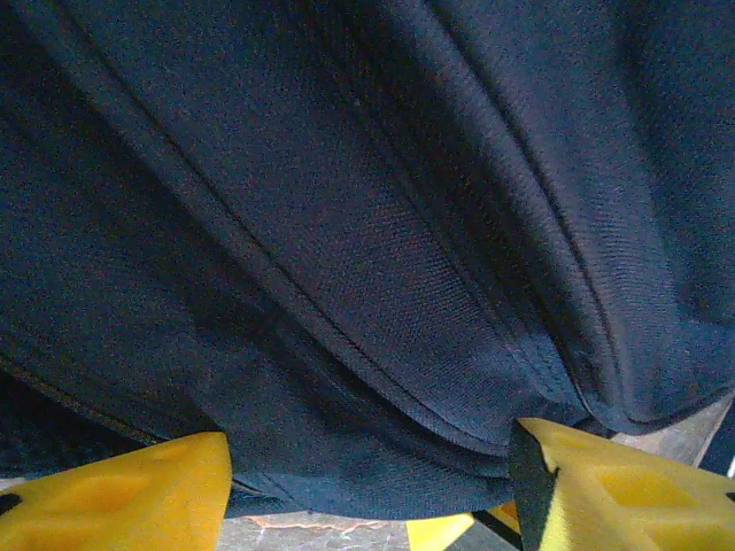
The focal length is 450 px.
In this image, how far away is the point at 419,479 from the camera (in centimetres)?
11.5

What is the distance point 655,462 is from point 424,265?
50 millimetres

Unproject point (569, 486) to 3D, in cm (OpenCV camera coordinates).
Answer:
(3.1, 3.1, 6.7)

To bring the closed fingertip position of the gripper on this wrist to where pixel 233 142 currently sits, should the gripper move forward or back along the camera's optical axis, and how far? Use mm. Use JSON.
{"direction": "back", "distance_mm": 21}

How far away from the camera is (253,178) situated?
0.075m

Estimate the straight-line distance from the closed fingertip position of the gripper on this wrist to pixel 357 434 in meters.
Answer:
0.012

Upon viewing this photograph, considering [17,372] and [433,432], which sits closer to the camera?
[17,372]

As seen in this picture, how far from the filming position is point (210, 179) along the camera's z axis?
7.3 centimetres

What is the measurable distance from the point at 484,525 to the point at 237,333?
0.330ft

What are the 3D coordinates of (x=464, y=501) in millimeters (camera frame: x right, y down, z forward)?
(31, 69, 137)

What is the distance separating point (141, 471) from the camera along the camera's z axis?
0.073m

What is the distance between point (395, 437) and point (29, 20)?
10.3cm

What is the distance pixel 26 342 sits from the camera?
0.080 m

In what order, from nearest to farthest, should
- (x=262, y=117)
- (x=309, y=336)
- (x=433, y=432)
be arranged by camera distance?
(x=262, y=117)
(x=309, y=336)
(x=433, y=432)

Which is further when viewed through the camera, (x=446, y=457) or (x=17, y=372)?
(x=446, y=457)

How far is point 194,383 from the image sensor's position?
0.292ft

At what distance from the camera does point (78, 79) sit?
6.4 centimetres

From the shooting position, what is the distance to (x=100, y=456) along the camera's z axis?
9.4 cm

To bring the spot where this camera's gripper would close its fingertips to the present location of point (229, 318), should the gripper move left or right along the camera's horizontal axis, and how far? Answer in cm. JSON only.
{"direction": "left", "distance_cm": 2.7}

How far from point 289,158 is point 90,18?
0.033 m

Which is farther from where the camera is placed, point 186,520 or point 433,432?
point 433,432

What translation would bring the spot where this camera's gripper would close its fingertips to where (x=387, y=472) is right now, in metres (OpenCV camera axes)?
(0.005, 0.013, 0.017)

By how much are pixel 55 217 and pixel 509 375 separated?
0.102m

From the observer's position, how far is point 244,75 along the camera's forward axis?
6.8cm

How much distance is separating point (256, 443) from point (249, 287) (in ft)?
0.116

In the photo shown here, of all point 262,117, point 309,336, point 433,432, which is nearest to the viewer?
point 262,117

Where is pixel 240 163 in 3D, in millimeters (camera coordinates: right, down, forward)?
(-20, -18, 74)
